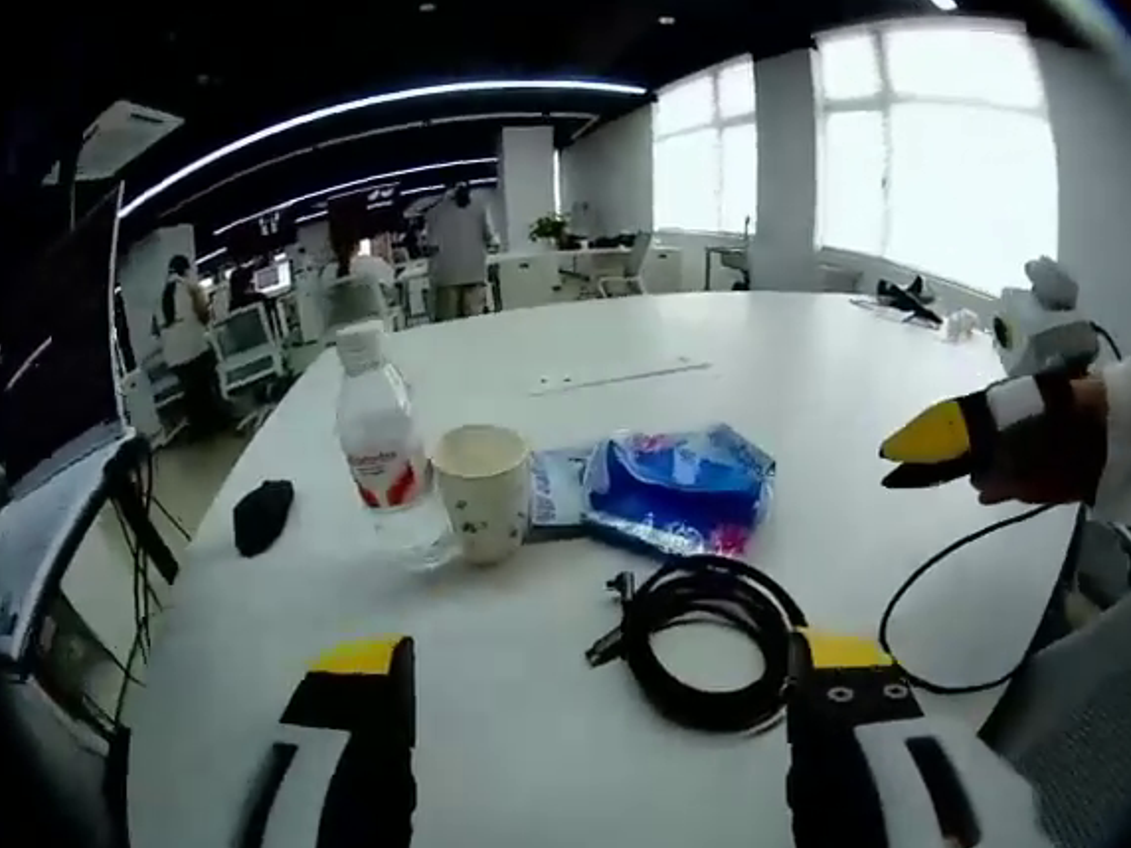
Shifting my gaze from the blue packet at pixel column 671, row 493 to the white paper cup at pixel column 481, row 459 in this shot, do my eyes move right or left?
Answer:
left
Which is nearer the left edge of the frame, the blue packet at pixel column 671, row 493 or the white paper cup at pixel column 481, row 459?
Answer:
the white paper cup
